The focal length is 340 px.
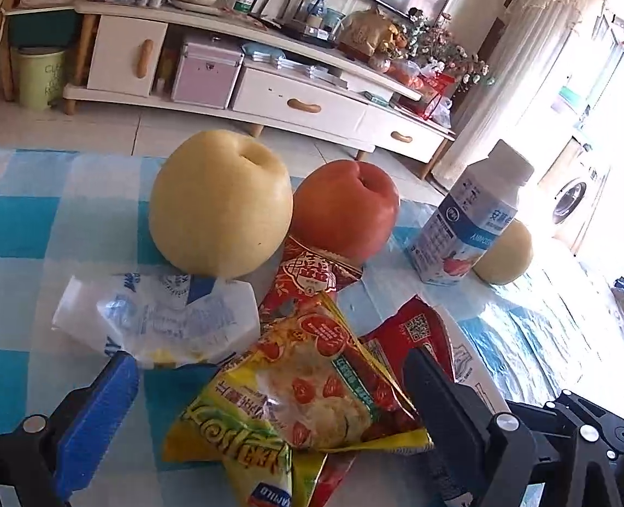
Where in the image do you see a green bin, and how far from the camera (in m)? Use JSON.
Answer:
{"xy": [40, 77], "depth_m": 0.797}

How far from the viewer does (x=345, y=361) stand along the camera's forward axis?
0.13 m

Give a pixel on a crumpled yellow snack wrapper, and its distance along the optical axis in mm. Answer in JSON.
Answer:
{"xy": [286, 405], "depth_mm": 114}

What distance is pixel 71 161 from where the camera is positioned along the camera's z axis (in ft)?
0.65

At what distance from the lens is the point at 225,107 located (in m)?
1.14

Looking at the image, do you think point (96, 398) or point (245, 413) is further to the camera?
point (245, 413)

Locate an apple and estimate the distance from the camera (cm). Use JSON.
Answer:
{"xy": [346, 208], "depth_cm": 20.8}

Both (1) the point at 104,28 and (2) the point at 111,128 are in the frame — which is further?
(2) the point at 111,128

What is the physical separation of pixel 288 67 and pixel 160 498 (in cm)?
135.3

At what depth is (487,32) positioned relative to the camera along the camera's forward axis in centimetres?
147.1

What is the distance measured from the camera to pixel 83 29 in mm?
748

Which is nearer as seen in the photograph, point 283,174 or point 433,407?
point 433,407

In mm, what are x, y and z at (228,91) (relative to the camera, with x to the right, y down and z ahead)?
(-289, -590, 1086)

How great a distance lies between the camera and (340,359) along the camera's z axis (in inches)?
5.15

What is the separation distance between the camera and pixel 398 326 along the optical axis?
16.2 cm

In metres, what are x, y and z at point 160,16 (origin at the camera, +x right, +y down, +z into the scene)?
(-0.465, -0.788, 0.811)

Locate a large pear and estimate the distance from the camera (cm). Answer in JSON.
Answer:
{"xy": [221, 203], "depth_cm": 14.4}

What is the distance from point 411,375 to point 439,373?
0.02 meters

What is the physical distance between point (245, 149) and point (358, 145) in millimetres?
1437

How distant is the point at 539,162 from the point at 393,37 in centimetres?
133.1

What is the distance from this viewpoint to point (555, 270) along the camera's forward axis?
530 mm
